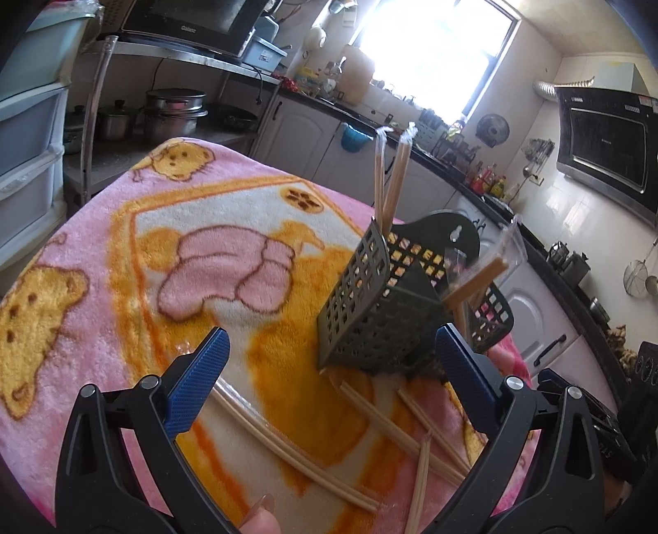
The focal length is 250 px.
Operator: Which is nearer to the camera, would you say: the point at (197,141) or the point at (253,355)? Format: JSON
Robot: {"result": "point at (253,355)"}
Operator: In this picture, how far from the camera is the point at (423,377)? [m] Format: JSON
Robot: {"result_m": 0.256}
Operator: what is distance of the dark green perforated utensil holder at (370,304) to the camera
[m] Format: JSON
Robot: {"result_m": 0.171}
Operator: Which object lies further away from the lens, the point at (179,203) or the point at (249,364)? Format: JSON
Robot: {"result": "point at (179,203)"}
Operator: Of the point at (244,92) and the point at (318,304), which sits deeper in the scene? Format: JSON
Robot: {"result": "point at (244,92)"}
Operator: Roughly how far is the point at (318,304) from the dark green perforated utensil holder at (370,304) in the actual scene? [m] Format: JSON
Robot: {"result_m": 0.116}
